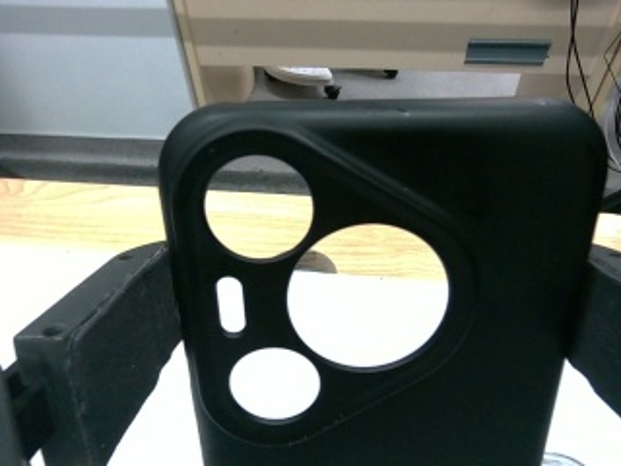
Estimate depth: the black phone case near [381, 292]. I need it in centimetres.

24.1

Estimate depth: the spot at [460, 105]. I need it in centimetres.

7.2

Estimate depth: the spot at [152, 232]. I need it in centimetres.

31.5

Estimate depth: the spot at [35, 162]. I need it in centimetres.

152.5

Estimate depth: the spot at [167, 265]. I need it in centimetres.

8.5

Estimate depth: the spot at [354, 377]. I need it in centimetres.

8.9

